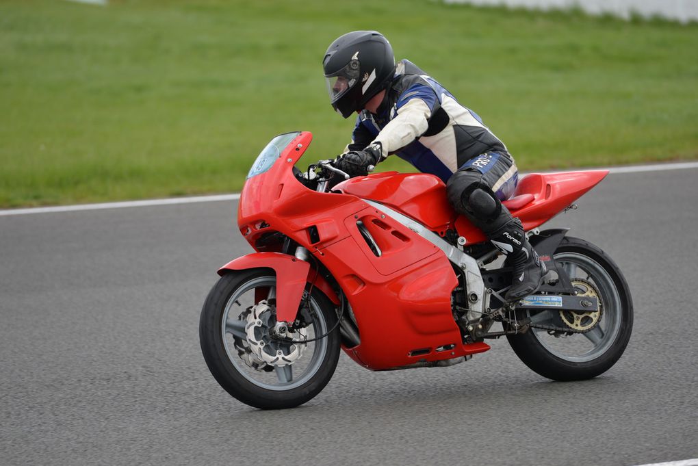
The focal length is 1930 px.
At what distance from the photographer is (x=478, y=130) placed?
33.6ft

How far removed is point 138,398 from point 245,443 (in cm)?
155

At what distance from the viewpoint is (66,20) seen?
2061 inches

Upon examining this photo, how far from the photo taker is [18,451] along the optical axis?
28.8ft

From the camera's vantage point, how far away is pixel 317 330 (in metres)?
9.77

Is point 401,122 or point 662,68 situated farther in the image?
point 662,68

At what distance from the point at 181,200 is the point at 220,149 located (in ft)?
19.6

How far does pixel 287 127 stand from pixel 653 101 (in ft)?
22.6

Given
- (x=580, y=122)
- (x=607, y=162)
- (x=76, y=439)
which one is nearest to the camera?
(x=76, y=439)

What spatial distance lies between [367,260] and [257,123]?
22.0m

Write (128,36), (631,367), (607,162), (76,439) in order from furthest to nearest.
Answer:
(128,36), (607,162), (631,367), (76,439)

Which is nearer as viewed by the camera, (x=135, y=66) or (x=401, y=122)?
(x=401, y=122)

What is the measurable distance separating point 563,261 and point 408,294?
4.81ft

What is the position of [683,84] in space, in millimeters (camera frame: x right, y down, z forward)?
(6401, -2837, 36937)

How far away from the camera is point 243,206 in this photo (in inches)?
370

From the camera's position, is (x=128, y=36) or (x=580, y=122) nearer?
(x=580, y=122)

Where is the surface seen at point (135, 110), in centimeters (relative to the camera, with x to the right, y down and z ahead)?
(-373, -214, 3381)

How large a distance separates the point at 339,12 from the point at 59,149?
3105cm

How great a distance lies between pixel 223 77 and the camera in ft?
131

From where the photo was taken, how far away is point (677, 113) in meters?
30.5

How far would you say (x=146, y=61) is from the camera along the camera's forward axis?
141 ft

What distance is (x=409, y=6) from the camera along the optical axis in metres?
60.1

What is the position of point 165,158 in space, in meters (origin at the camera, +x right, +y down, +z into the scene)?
(-2.48, -1.01, 26.12)
